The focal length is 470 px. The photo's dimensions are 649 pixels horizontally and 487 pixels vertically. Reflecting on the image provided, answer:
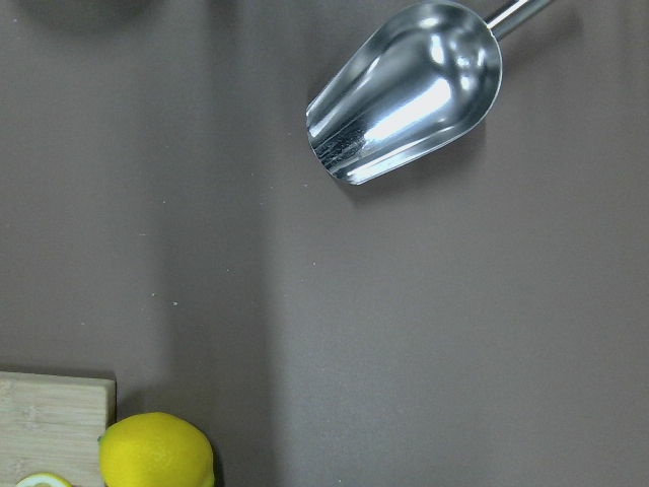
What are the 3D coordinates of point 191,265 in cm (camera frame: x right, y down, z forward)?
(-11.0, 1.9, 38.5)

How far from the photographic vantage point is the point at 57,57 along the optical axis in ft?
1.243

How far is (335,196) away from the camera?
0.377 meters

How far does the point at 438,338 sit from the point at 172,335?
0.717 ft

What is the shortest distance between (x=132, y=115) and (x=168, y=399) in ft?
0.773

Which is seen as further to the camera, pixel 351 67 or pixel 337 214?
pixel 337 214

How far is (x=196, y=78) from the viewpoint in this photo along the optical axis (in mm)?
376

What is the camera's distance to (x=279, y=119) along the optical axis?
375 mm

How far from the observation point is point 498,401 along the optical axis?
38.3 cm

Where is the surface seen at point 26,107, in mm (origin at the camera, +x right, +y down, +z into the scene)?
(-244, -110, 382)

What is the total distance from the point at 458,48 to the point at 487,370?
251mm

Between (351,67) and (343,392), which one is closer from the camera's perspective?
(351,67)

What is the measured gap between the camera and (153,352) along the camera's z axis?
1.279 ft

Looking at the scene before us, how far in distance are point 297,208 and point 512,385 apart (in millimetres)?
226

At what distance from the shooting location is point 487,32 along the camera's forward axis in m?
0.317

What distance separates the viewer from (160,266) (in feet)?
1.265

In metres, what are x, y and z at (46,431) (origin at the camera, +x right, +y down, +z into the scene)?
(-0.227, 0.154, 0.379)

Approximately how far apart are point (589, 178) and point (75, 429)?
0.458 metres

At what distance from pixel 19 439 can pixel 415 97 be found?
0.416 m

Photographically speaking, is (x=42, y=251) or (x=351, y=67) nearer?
(x=351, y=67)

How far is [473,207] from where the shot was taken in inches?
14.72
